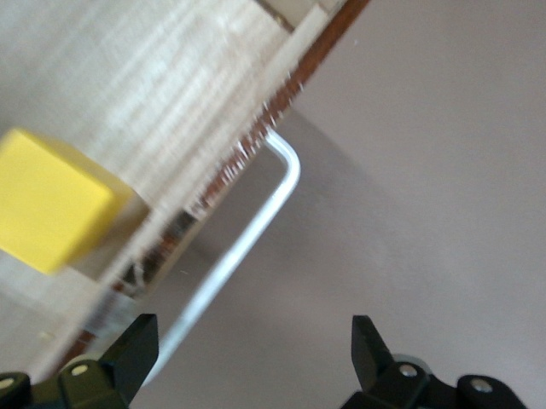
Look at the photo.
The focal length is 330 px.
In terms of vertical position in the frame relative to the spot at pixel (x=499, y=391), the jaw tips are further up.
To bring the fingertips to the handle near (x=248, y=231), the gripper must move 0.7 inches to the left, 1.0 inches up and 6.6 inches forward.
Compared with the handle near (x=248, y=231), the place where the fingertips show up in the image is lower.
